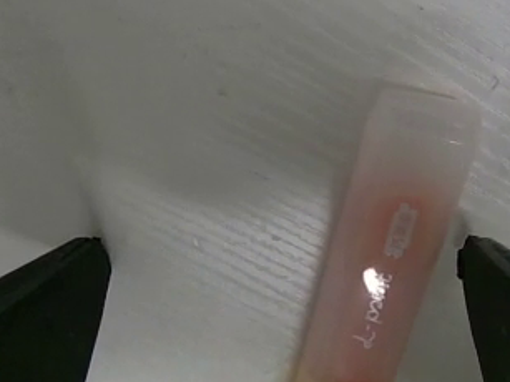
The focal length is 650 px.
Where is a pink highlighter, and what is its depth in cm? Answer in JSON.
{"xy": [421, 135], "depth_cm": 13.5}
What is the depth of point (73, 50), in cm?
12.7
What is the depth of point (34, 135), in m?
0.13
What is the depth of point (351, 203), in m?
0.14
